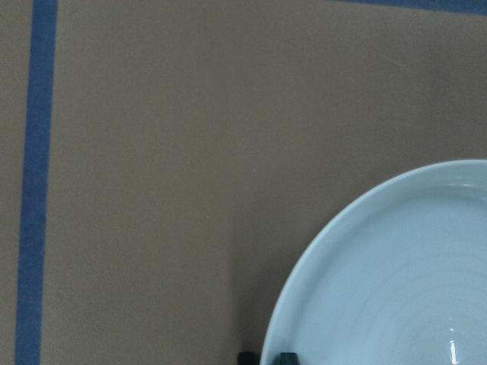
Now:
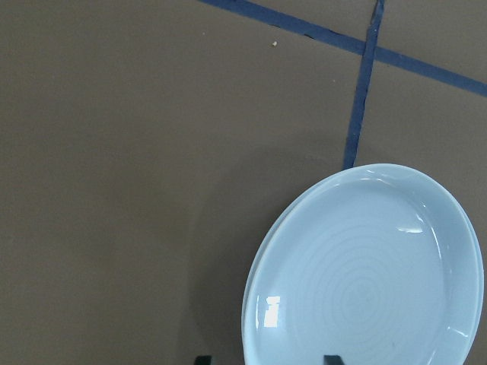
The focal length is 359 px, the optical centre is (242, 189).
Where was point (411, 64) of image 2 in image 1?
out of view
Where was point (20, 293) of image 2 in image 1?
out of view
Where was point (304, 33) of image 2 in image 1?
out of view
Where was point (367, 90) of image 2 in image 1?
out of view
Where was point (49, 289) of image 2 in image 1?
out of view
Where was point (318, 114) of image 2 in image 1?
out of view
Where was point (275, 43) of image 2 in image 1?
out of view
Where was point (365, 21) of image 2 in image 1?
out of view
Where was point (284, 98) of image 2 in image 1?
out of view
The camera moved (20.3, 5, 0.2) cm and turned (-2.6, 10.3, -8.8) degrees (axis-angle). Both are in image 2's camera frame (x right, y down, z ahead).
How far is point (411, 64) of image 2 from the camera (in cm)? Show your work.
Match in image 1: out of view, so can't triangulate
Depth by eye ≈ 25.8 cm
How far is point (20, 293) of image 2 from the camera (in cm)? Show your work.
Match in image 1: out of view, so can't triangulate
Depth by eye ≈ 19.5 cm
